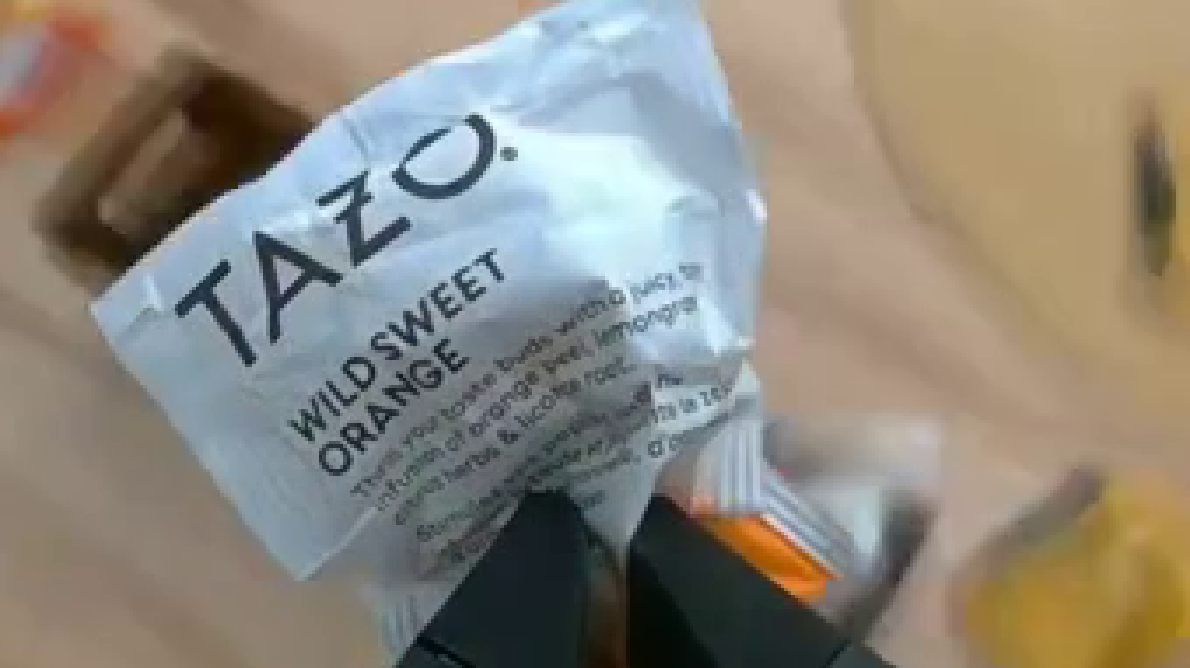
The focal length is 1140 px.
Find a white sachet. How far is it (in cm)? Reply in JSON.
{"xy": [453, 299], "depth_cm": 10.2}
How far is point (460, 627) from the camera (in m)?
0.077
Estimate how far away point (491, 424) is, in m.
0.105
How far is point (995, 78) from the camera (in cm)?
35.8
